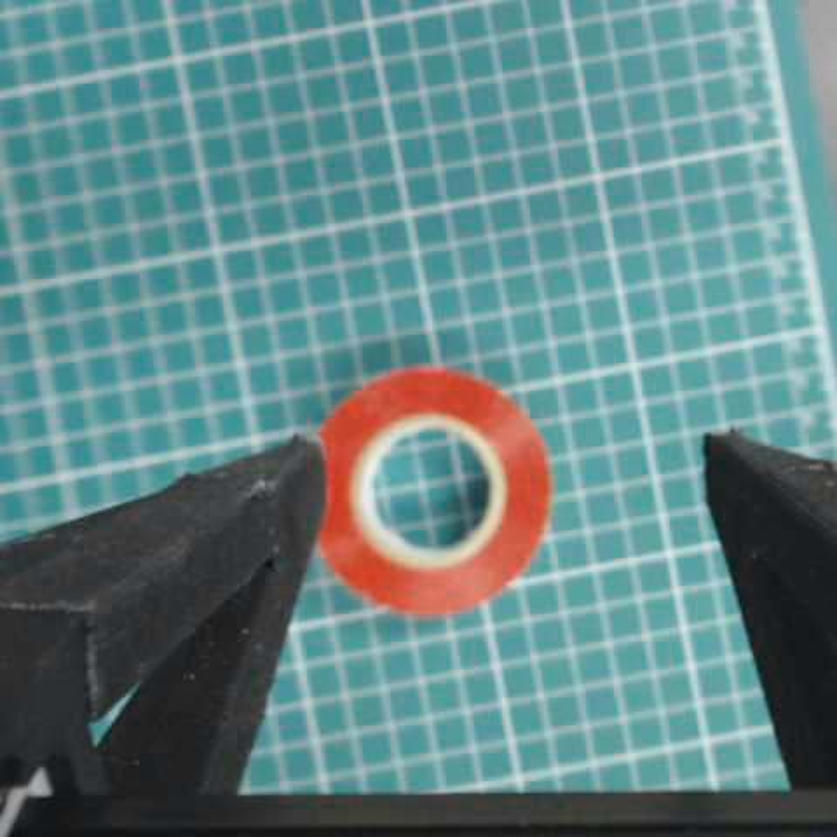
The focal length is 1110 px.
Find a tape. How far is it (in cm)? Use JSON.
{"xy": [415, 579], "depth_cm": 26.8}
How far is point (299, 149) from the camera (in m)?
0.285
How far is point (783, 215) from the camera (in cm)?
28.4
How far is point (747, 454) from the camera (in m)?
0.147
